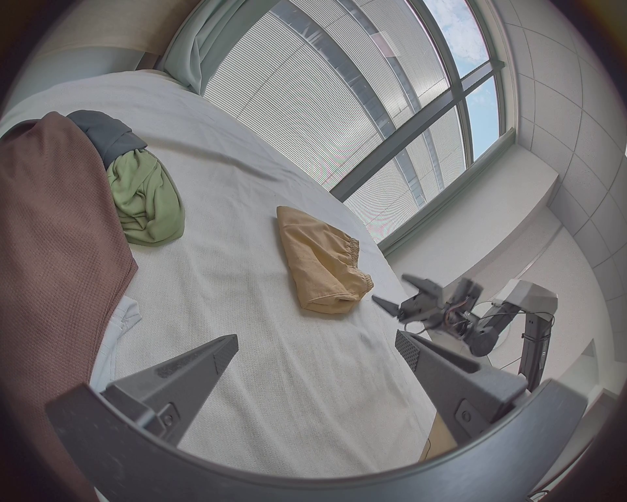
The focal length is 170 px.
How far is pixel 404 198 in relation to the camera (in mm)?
1663

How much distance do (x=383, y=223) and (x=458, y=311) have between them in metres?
1.731

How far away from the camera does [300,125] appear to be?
97.0 centimetres

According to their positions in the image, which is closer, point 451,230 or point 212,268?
point 212,268

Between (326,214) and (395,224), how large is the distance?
1.499 m

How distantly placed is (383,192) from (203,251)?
66.72 inches

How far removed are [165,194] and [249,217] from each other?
162 millimetres

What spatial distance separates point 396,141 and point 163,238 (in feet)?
5.296

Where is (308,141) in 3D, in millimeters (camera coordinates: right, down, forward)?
(-38, -785, 1080)

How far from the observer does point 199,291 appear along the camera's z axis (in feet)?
0.536

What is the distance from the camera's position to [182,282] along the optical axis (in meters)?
0.153

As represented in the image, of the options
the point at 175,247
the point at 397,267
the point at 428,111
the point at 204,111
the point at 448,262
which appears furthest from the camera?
the point at 397,267

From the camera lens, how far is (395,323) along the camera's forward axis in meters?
0.537

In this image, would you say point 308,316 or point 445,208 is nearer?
point 308,316

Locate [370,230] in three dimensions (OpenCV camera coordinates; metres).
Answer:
(0.657, -0.239, 1.885)

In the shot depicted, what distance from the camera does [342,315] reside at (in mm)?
342

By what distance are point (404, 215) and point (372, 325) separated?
182.6 cm

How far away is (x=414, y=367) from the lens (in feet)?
0.220

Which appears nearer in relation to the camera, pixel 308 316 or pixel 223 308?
pixel 223 308

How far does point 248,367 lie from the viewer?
149mm

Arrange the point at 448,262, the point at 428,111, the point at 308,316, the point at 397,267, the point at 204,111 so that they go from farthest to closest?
the point at 397,267
the point at 448,262
the point at 428,111
the point at 204,111
the point at 308,316

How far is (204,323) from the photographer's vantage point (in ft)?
0.485

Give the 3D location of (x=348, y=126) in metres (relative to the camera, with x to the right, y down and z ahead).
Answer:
(0.264, -0.928, 1.068)
